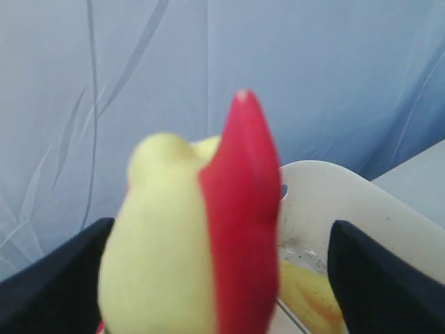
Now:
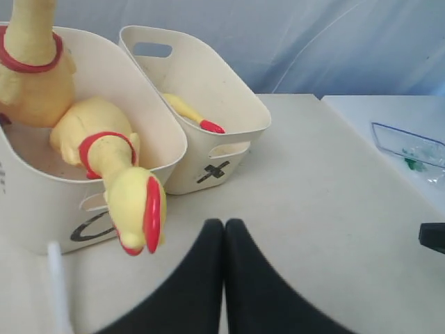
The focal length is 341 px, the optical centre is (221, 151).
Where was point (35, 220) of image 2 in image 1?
out of view
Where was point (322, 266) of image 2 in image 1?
out of view
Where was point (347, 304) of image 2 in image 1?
out of view
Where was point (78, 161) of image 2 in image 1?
out of view
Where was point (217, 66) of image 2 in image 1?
[365, 195]
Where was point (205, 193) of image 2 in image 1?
out of view
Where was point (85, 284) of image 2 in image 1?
out of view
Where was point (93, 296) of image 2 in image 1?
out of view
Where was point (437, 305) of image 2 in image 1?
out of view
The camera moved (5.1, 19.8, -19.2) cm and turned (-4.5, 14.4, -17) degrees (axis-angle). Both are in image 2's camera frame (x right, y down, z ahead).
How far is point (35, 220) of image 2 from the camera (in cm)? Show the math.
In image 1: out of view, so can't triangulate
Estimated depth ≈ 33.0 cm
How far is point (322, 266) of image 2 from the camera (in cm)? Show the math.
In image 1: out of view, so can't triangulate
Estimated depth ≈ 54.5 cm
